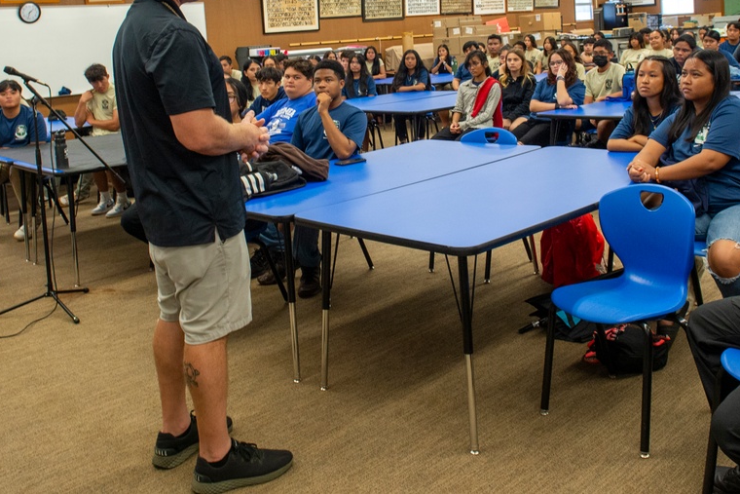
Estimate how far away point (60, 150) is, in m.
4.609
